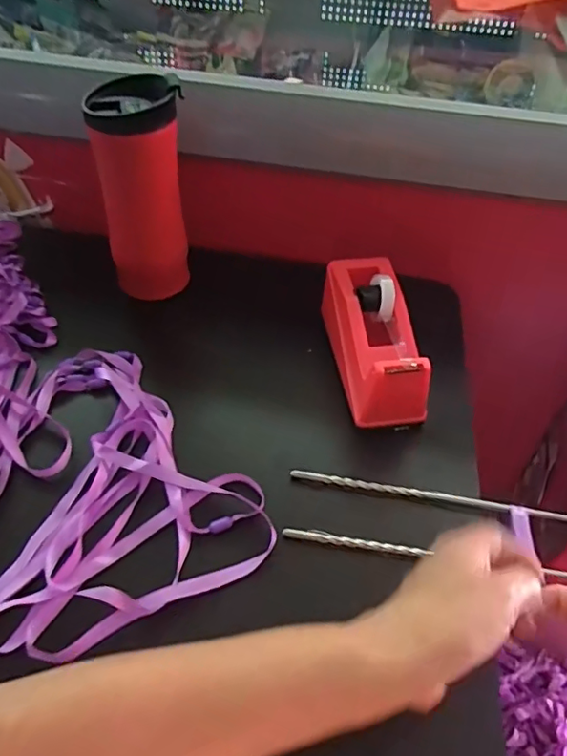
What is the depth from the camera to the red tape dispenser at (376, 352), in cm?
49.1
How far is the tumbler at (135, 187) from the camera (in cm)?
51.8
